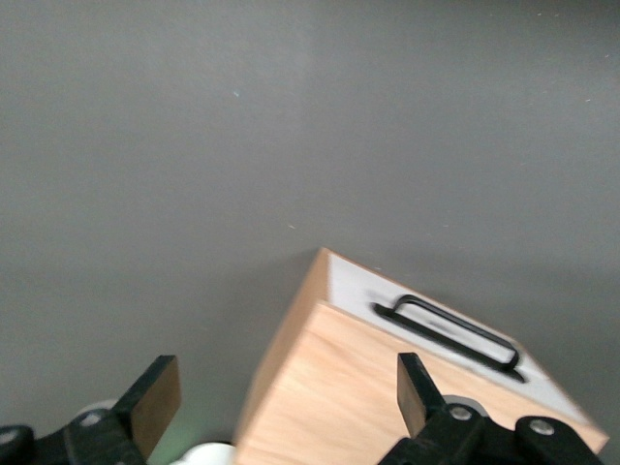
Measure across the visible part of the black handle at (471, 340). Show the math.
True size ≈ 16.4 cm
Edges: (394, 304), (517, 362)
Apparent size = sqrt((517 - 394)^2 + (362 - 304)^2) = 136 px
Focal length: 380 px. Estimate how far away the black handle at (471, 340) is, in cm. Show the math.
Depth = focal length * true size / apparent size = 380 * 16.4 / 136 = 45.8 cm
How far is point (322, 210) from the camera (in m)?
0.56
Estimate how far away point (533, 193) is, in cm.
54.3
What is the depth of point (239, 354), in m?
0.63
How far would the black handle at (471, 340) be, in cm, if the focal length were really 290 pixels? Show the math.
Depth = focal length * true size / apparent size = 290 * 16.4 / 136 = 35.0 cm
